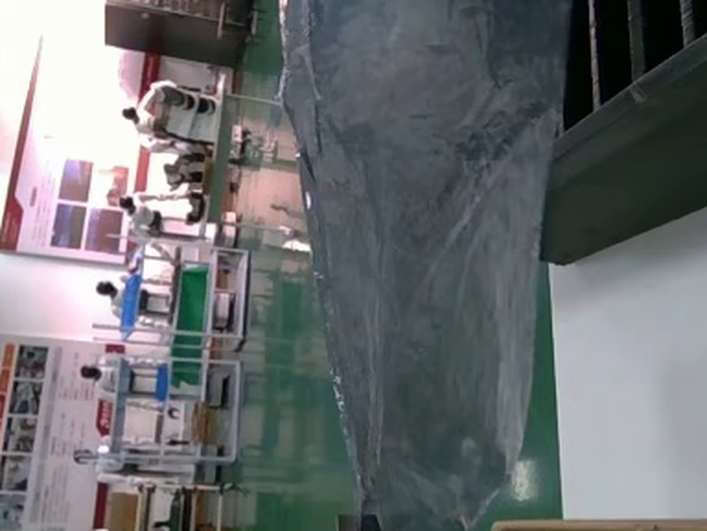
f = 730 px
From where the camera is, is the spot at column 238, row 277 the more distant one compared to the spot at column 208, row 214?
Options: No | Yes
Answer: Yes
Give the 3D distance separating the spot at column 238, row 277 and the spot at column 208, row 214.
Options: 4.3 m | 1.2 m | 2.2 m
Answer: 1.2 m
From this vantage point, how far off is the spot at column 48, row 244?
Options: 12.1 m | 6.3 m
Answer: 6.3 m
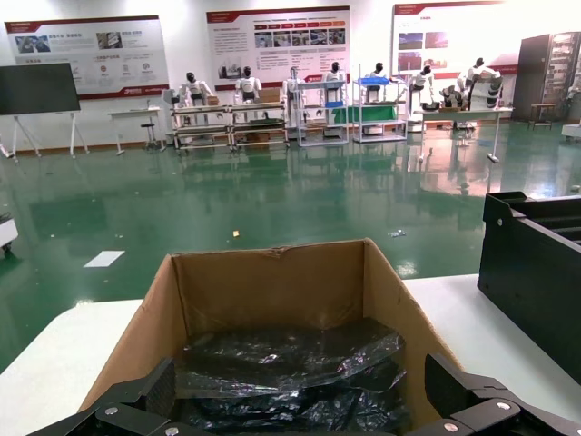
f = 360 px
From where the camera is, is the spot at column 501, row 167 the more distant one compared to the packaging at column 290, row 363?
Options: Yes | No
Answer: Yes
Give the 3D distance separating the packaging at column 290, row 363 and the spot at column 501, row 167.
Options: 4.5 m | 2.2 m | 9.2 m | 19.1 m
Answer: 4.5 m
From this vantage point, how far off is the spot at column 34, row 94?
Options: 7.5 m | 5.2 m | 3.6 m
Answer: 5.2 m
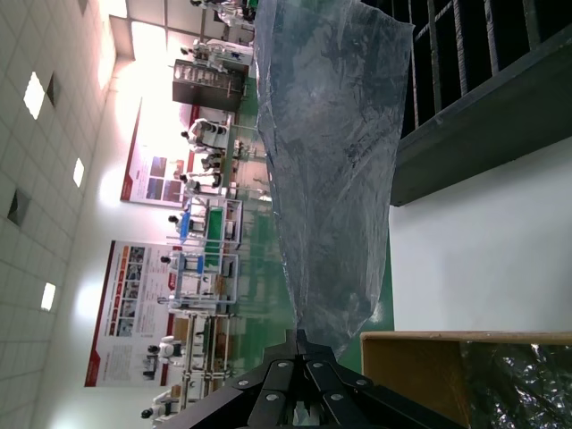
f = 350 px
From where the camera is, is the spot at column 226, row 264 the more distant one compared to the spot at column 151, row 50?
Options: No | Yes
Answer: No
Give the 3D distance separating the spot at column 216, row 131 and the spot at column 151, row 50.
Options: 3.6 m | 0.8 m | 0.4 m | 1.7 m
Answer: 3.6 m
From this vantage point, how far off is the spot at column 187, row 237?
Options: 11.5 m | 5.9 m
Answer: 5.9 m
